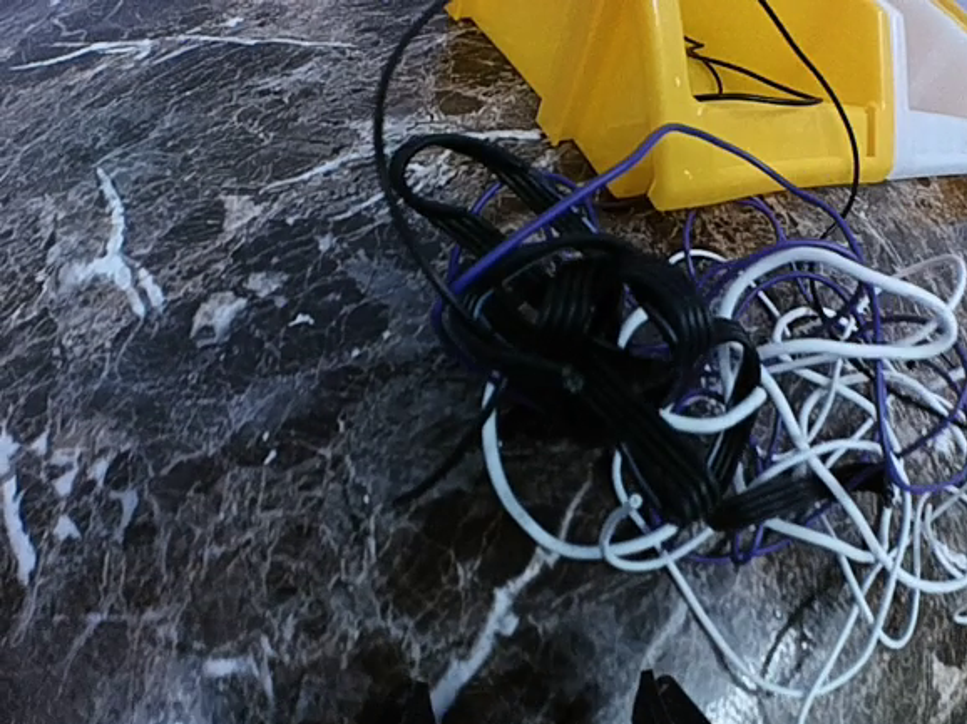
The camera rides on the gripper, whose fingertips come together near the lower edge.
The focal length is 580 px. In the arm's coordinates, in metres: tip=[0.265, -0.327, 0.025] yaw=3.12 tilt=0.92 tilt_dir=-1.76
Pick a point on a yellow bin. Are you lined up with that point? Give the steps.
Yellow bin: pixel (611, 74)
Spot straight below the gripper: (520, 705)
Gap right in the image ≈ 0.018 m
Gap up in the image ≈ 0.150 m
Image right, in the arm's axes = (cos(yaw), sin(yaw)) = (cos(3.12), sin(3.12)) = (-1.000, 0.022)
Image up, in the arm's axes = (-sin(yaw), cos(yaw)) = (-0.022, -1.000)
Move = gap right × image right + gap up × image up = 0.018 × (-1.000, 0.022) + 0.150 × (-0.022, -1.000) = (-0.021, -0.150) m
New position = tip + move = (0.265, -0.327) + (-0.021, -0.150) = (0.244, -0.477) m
Distance to move = √((-0.021)² + (-0.150)²) = 0.151 m
Lined up (within 0.02 m)? 0.151 ≥ 0.02, so no
